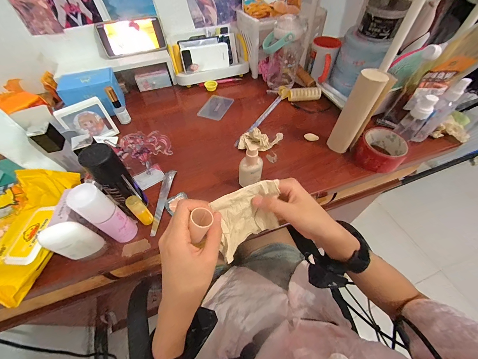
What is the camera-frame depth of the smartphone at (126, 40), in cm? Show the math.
Edge pixels: (101, 42), (162, 30)
Actual span across the view: about 17.2 cm
Apparent span = sqrt((162 - 101)^2 + (42 - 30)^2) = 62 px
Focal length: about 210 px
Distance = focal length * actual span / apparent span = 210 * 17.2 / 62 = 58.3 cm
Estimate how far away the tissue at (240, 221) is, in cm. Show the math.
Edge pixels: (212, 209), (279, 180)
Actual span across the view: about 9.3 cm
Apparent span = sqrt((279 - 212)^2 + (209 - 180)^2) = 73 px
Distance = focal length * actual span / apparent span = 210 * 9.3 / 73 = 26.8 cm
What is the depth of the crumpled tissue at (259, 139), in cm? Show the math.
Edge pixels: (240, 136), (282, 139)
Actual span across the view: about 9.5 cm
Apparent span = sqrt((282 - 240)^2 + (139 - 136)^2) = 42 px
Distance = focal length * actual span / apparent span = 210 * 9.5 / 42 = 47.5 cm
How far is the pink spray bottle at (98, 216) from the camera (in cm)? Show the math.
Edge pixels: (71, 189), (135, 236)
Actual span across the view: about 11.7 cm
Apparent span = sqrt((135 - 71)^2 + (236 - 189)^2) = 79 px
Distance = focal length * actual span / apparent span = 210 * 11.7 / 79 = 31.1 cm
